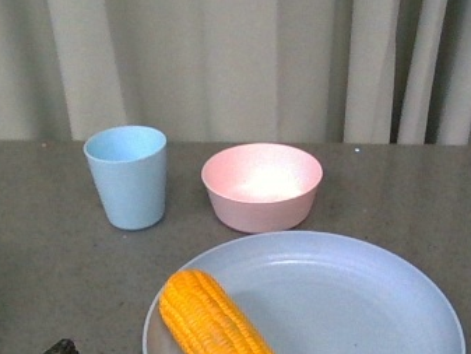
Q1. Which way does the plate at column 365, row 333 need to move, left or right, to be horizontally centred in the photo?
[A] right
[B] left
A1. B

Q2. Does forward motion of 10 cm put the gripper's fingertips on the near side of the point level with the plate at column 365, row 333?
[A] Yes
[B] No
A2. A

